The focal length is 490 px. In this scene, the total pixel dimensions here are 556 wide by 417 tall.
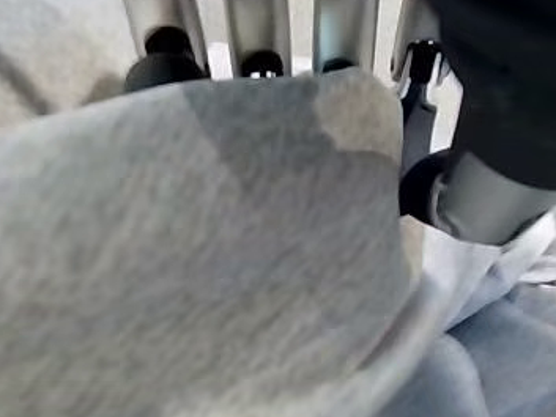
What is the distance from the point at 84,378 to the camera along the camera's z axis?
0.10m

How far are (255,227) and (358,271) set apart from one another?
0.03 m

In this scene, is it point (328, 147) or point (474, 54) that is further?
point (328, 147)

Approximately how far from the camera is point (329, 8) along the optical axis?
4.49 inches

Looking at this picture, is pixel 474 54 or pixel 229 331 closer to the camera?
pixel 474 54

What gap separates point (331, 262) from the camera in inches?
4.43

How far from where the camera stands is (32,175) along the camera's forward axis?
9.4 cm

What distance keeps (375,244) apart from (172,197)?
50mm

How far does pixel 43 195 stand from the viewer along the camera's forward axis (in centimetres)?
9.5

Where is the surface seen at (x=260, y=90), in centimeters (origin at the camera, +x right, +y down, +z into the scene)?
(-0.3, -2.2, 9.0)

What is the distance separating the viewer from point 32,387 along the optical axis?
101 millimetres

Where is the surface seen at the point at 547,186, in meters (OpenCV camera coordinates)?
(0.055, -0.004, 0.095)

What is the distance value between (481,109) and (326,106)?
0.03 m

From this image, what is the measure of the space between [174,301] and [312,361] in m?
0.04

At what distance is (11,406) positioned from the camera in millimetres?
100

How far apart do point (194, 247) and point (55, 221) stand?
0.085ft

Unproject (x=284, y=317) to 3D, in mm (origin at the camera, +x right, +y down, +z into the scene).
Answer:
(2, 25, 116)

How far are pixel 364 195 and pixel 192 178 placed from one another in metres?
0.04

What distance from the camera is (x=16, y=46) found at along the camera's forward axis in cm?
16.6

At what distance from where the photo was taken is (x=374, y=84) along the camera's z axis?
0.10m
